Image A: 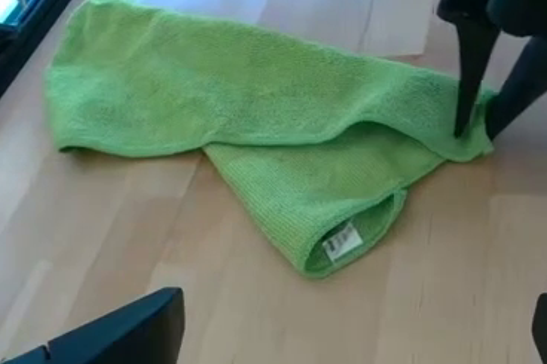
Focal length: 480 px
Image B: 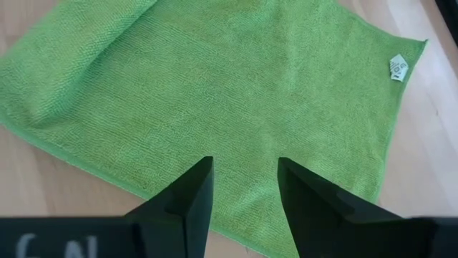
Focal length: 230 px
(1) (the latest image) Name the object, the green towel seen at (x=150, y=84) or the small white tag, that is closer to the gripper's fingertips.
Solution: the green towel
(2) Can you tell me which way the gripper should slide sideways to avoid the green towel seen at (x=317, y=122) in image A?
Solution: right
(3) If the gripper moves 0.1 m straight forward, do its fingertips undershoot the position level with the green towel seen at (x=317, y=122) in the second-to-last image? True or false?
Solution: true
